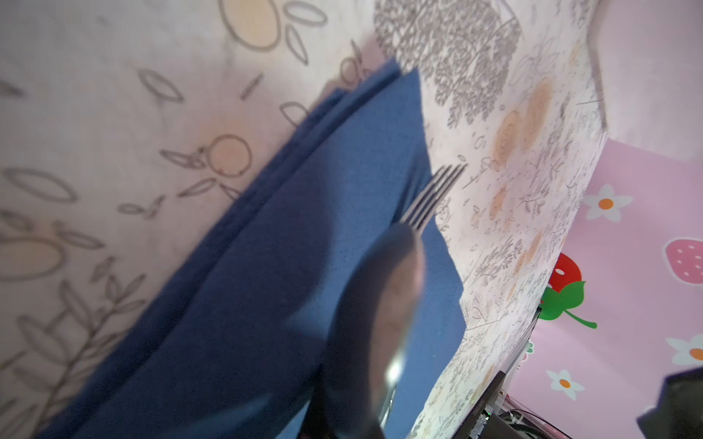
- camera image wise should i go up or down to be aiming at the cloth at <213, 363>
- Camera frame says up.
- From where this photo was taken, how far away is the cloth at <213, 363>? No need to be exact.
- Around 59 millimetres.
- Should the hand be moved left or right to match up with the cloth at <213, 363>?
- Left!
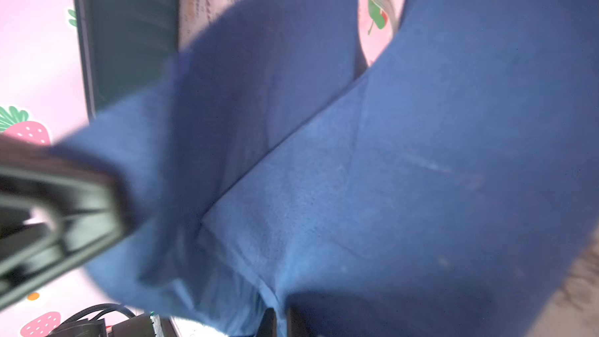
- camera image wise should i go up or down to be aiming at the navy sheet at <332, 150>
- Camera frame says up.
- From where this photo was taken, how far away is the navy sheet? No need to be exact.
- Around 62 millimetres.
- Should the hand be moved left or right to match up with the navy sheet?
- Right!
